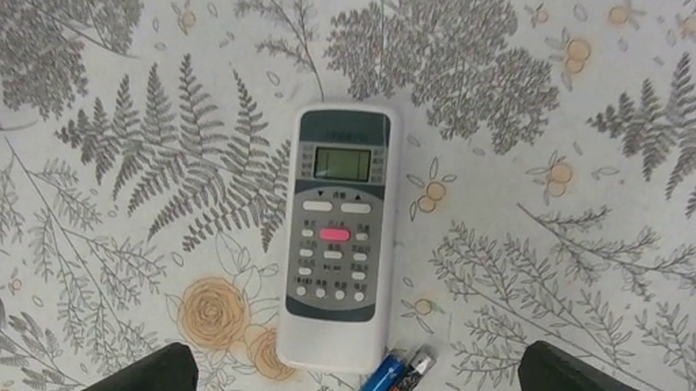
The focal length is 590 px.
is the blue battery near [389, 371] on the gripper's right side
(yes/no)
yes
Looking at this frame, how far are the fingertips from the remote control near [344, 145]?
16.1 cm
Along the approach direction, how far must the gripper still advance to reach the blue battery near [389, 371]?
7.2 cm
